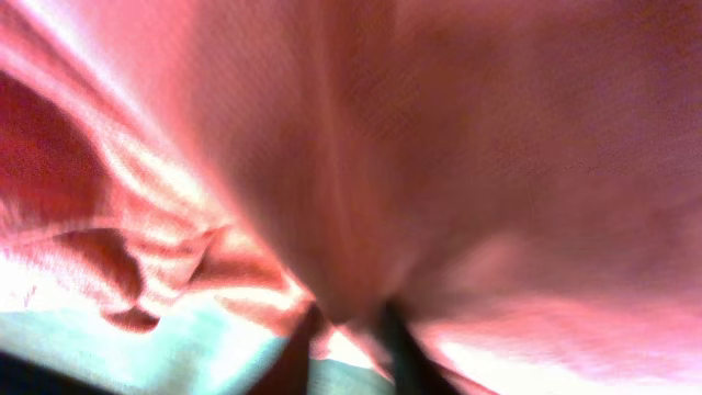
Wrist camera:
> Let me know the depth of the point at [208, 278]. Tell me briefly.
It's 0.128 metres away.
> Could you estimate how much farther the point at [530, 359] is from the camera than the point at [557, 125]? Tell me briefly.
0.033 metres farther.
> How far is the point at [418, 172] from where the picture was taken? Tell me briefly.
It's roughly 0.105 metres from the lens.
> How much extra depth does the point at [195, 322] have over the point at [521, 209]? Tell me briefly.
Close to 0.033 metres.
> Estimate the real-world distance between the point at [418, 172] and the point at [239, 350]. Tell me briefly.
Roughly 0.104 metres.
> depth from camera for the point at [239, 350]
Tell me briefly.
The depth is 0.146 metres.
